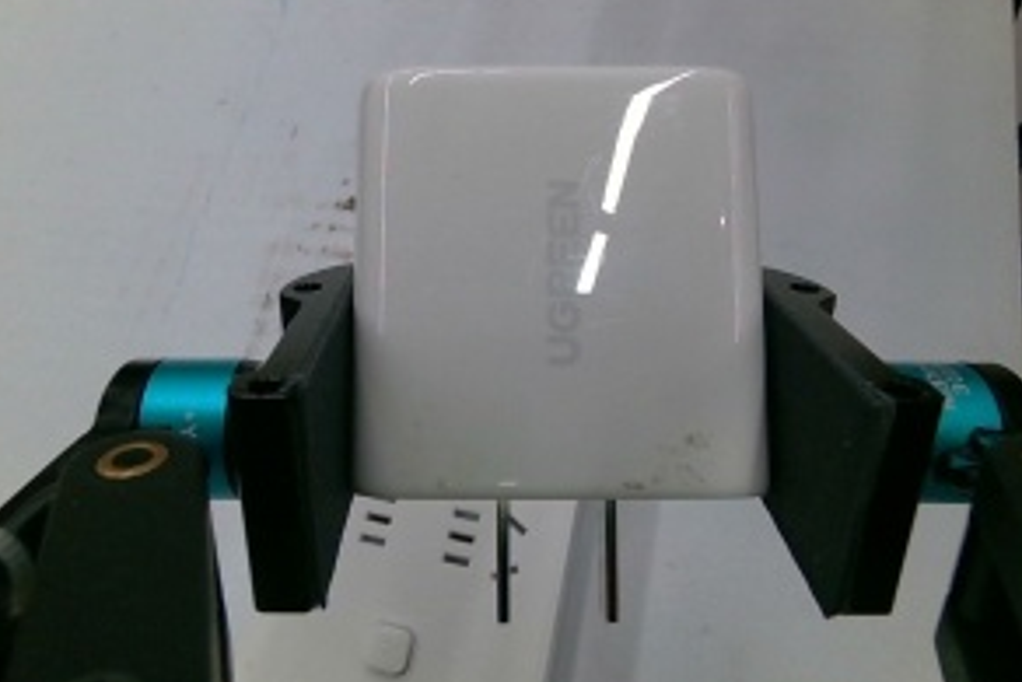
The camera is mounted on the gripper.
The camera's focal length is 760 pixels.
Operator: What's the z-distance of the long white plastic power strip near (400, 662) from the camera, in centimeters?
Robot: 20.1 centimeters
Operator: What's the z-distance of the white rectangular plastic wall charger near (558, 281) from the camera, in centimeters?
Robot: 9.1 centimeters
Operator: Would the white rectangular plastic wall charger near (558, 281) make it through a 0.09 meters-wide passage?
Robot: yes
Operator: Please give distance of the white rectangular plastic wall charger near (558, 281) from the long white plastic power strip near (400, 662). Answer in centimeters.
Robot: 15.0 centimeters
